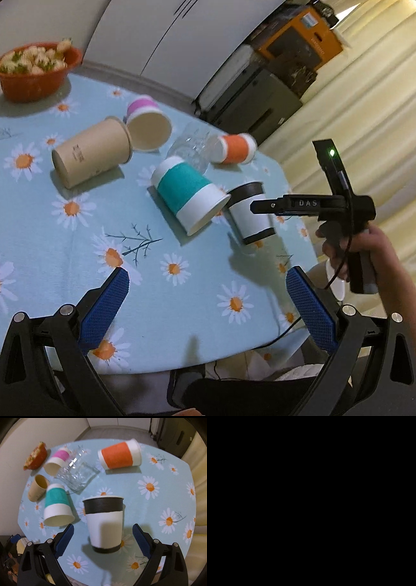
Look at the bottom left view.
Q: Range to the brown cup seen at x=37, y=487, in mm?
A: 184 mm
Q: please estimate depth for the pink cup seen at x=57, y=460
I need it in mm.
A: 172 mm
Q: For this photo, is the teal cup seen at x=57, y=506 or the black-and-white paper cup seen at x=105, y=525 closer to the camera?
A: The black-and-white paper cup
